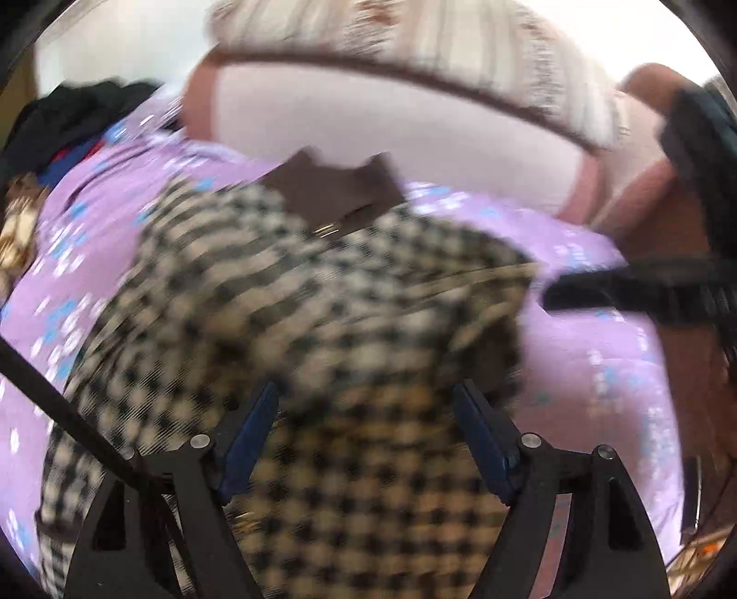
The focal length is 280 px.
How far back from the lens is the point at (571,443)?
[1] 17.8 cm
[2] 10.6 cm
[1]
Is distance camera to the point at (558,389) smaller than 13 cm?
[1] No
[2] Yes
[1]
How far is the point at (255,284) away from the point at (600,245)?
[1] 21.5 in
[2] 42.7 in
[1]
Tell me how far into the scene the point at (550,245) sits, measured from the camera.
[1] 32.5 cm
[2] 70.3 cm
[1]
